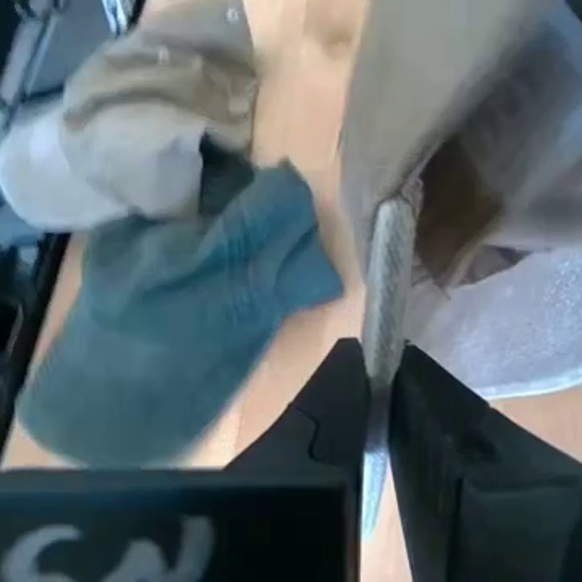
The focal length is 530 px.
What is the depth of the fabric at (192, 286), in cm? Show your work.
Real span ≈ 20.5 cm
Edge pixels: (39, 441), (300, 178)
Apparent span = √((300 - 39)² + (441 - 178)²) = 371 px
Distance = focal length · real span / apparent span = 530 · 20.5 / 371 = 29.3 cm
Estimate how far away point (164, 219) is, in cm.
32.6
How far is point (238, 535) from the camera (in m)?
0.04
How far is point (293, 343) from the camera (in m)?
0.30
